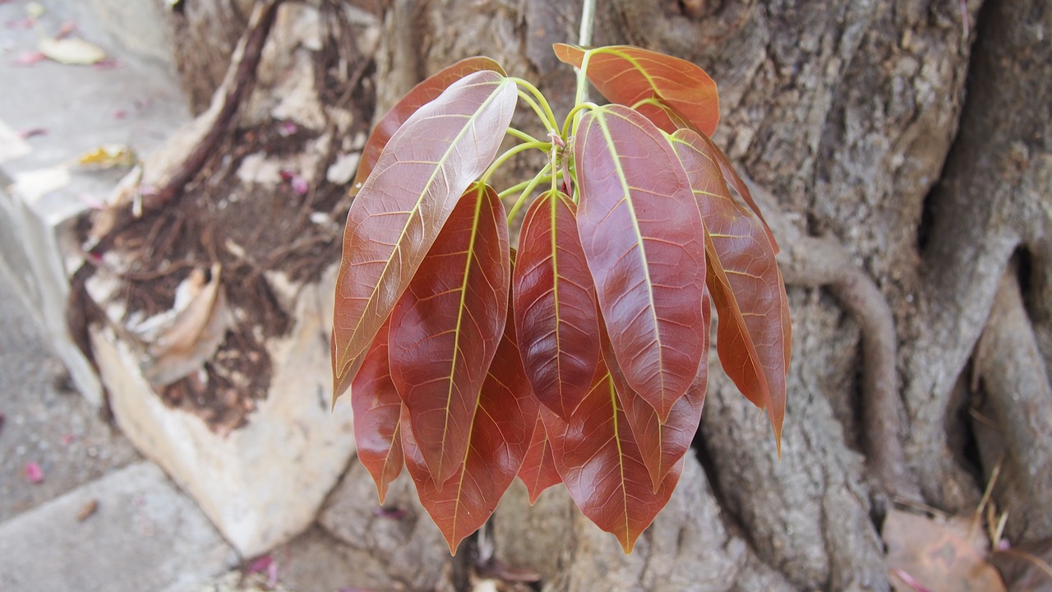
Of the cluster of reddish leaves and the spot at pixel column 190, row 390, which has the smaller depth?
the cluster of reddish leaves
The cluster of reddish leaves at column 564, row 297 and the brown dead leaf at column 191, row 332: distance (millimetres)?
572 millimetres
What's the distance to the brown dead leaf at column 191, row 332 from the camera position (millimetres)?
917 millimetres
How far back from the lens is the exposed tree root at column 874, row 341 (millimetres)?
834 millimetres
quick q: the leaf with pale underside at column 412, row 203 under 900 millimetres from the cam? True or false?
true
